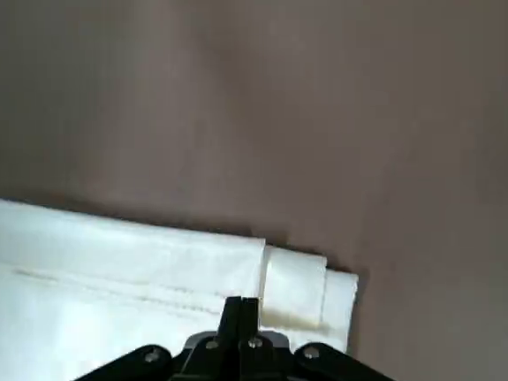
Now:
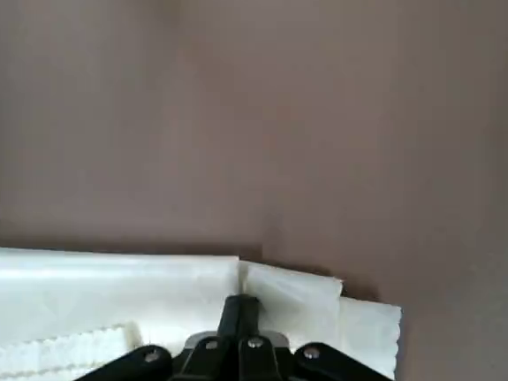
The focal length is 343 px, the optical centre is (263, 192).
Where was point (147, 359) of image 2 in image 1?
on the gripper
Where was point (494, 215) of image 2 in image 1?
[419, 226]
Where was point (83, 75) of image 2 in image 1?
[173, 116]
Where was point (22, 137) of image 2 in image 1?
[130, 151]
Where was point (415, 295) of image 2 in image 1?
[368, 271]
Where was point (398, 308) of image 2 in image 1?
[357, 275]
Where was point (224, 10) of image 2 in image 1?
[266, 84]
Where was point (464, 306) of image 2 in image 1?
[396, 279]
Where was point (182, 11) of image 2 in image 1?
[239, 81]
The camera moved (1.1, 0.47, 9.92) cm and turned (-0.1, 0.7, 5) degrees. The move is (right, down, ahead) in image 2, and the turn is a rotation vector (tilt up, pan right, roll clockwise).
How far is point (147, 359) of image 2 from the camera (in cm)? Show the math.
In image 1: it moves with the camera, so can't triangulate
Estimated depth ≈ 10.0 cm
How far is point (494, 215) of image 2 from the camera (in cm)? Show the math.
In image 1: (419, 226)
Lens distortion: small
Without the rotation = (419, 226) rotated by (0.1, -0.7, -5) degrees = (416, 212)
Shift in x = 416 - 494 = -78 px
Pixels from centre = 416 - 263 = 153 px
Depth = (focal length · move right - pixels from centre · move ahead) / shift = (343 · 1.1 - 153 · 9.92) / (-78) = (377.3 - 1517.76) / (-78) = -1140.46 / (-78) = 14.6 cm
